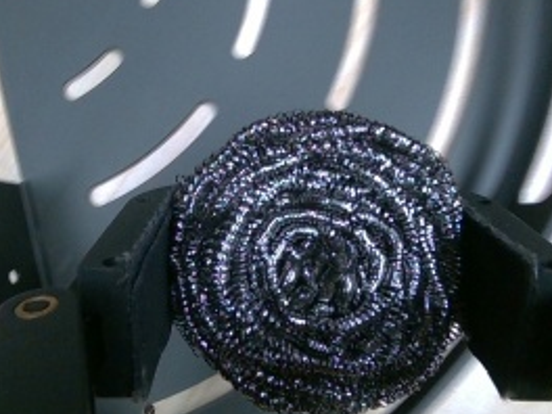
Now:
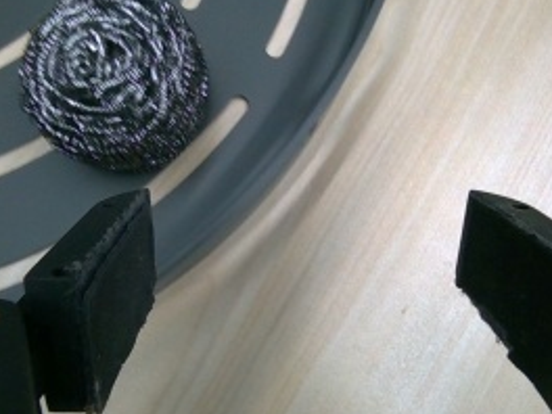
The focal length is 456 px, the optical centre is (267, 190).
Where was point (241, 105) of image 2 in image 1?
hidden
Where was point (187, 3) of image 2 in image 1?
[334, 100]
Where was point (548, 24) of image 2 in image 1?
out of view
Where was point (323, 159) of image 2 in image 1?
hidden
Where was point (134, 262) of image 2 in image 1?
on the gripper
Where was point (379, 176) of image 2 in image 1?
hidden
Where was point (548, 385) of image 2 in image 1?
on the gripper
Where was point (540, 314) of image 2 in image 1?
on the gripper
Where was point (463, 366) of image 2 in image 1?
out of view
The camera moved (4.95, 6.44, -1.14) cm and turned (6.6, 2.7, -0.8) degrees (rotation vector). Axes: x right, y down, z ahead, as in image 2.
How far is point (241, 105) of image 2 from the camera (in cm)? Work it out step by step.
Match in image 1: hidden, so can't triangulate
Depth by eye ≈ 17.8 cm
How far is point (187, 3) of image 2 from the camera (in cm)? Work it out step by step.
Match in image 1: (334, 100)
Lens distortion: small
Corrected for the turn = (334, 100) rotated by (-6.6, -2.7, 0.8) degrees = (312, 155)
Shift in y = 155 - 3 = 152 px
Pixels from centre = 155 - 190 = -35 px
Depth = (focal length · move down - pixels from centre · move ahead) / shift = (456 · 6.44 - (-35) · (-1.14)) / 152 = (2936.64 - 39.9) / 152 = 2896.74 / 152 = 19.1 cm
